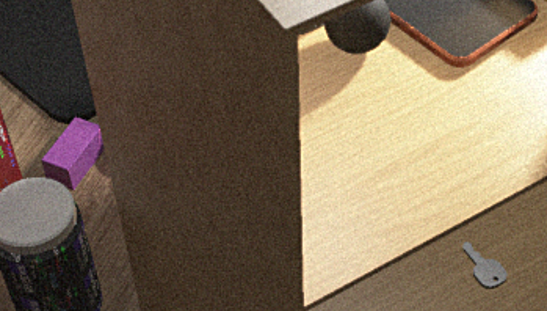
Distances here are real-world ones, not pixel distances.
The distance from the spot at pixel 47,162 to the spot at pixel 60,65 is 168mm.
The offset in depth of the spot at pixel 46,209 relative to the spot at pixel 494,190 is 308mm.
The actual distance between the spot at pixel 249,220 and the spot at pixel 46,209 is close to 393mm.
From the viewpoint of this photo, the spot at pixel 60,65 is 1206mm away.
